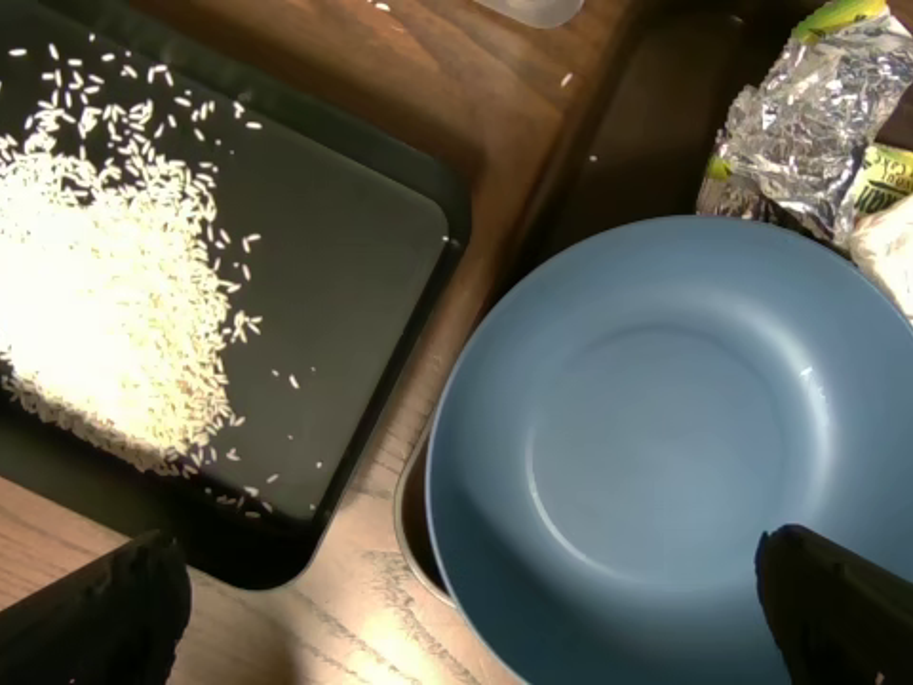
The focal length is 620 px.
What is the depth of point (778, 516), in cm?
28.0
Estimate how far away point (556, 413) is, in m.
0.28
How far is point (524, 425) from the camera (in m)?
0.27
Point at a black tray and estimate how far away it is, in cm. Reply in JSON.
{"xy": [369, 229], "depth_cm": 27.2}
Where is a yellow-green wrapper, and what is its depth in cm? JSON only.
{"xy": [893, 172], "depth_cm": 26.0}
